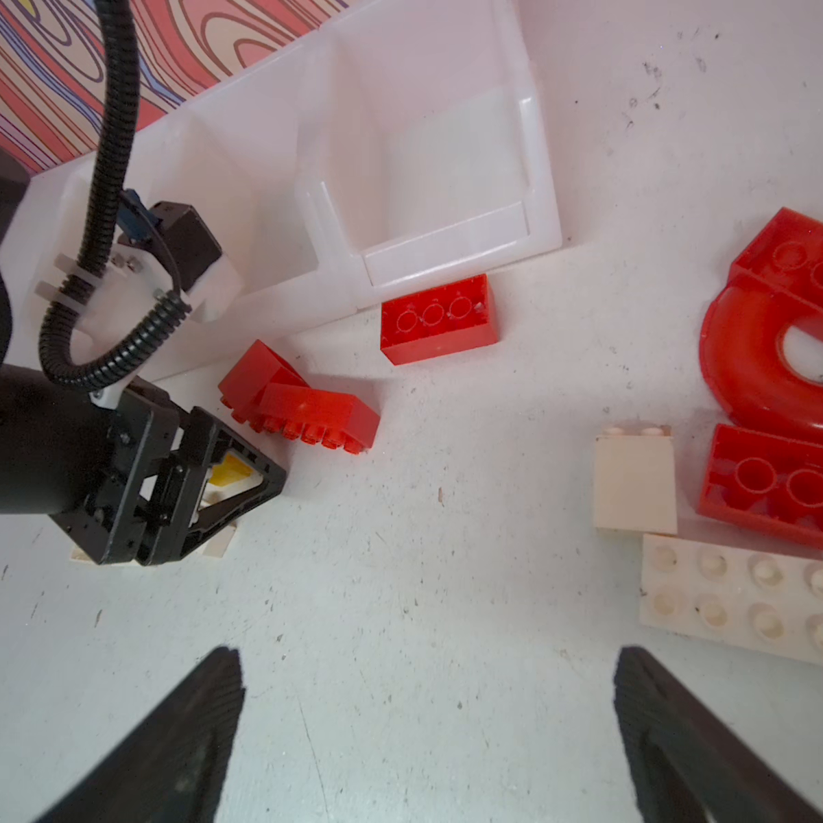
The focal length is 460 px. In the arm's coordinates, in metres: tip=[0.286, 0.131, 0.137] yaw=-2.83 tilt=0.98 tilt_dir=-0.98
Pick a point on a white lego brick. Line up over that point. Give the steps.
White lego brick: at (743, 598)
Where the gripper would land: (529, 659)
Error right in the image ≈ 0.081 m
Error up in the image ≈ 0.018 m
Image right, in the arm's axes = (cos(yaw), sin(yaw)) = (cos(-2.83), sin(-2.83)) = (-0.952, -0.307)
Image up, in the arm's axes = (-sin(yaw), cos(yaw)) = (0.307, -0.952)
Move = error right × image right + error up × image up = 0.081 × (-0.952, -0.307) + 0.018 × (0.307, -0.952) = (-0.072, -0.042) m
Target = tip + move = (0.286, 0.131) + (-0.072, -0.042) = (0.214, 0.089) m
Length of the move = √((-0.072)² + (-0.042)²) = 0.083 m
Lined up to begin with (within 0.02 m)? 0.083 ≥ 0.02, so no
